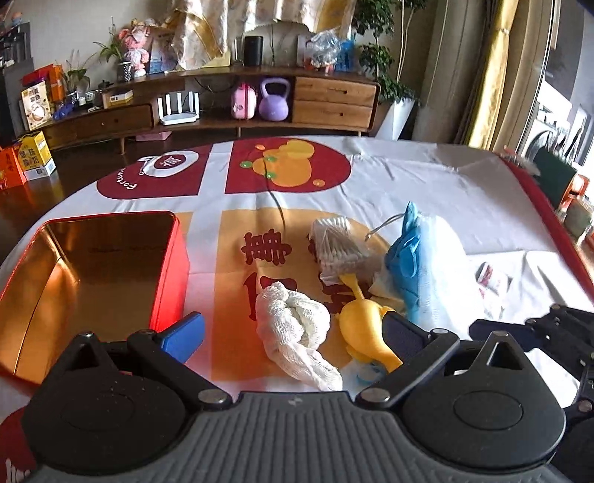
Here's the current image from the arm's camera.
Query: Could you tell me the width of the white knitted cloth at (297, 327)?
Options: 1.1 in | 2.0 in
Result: 2.0 in
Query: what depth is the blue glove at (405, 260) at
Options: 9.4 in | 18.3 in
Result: 9.4 in
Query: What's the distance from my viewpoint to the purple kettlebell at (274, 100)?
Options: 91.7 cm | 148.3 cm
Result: 148.3 cm
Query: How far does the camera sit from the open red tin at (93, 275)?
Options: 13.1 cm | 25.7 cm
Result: 25.7 cm
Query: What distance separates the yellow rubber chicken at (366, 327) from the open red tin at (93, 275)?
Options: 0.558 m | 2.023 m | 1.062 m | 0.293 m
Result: 0.293 m
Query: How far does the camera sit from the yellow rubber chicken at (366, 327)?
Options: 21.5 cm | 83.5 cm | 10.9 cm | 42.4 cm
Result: 21.5 cm
